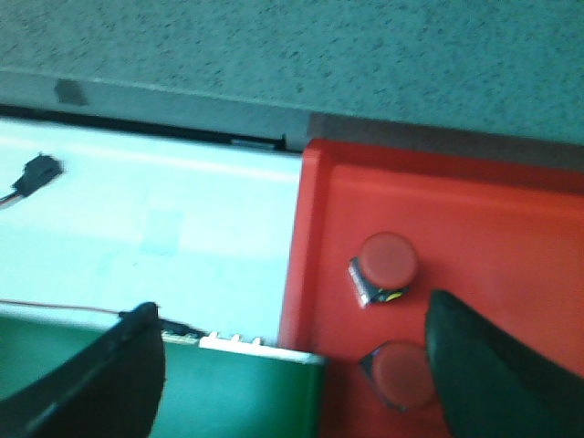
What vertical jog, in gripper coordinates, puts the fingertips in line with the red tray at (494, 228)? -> In the gripper frame, the vertical correction needed to align with the red tray at (494, 228) is 7.1 cm down.
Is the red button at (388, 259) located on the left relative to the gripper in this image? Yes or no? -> No.
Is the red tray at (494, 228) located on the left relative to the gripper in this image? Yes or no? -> No.
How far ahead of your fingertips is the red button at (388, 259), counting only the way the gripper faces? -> Around 15.3 cm to go.
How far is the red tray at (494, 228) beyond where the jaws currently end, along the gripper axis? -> 23.3 cm.
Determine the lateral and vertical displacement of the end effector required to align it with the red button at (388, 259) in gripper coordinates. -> Shift 6.0 cm to the right and 5.8 cm down.
